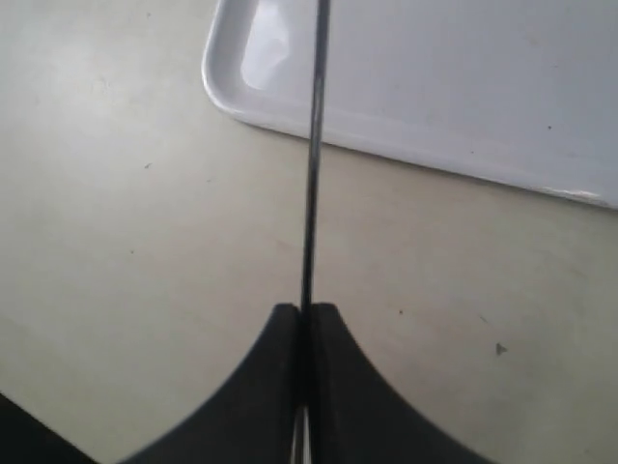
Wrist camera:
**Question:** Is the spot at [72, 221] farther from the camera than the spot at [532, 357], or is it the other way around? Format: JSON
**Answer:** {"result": "spot at [72, 221]"}

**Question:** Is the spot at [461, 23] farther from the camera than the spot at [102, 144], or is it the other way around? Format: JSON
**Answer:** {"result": "spot at [102, 144]"}

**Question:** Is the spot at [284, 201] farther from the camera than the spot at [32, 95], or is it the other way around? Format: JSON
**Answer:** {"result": "spot at [32, 95]"}

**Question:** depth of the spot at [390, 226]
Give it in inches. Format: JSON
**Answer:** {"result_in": 8.9}

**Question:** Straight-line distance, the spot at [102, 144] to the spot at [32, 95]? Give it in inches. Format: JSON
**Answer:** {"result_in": 2.5}

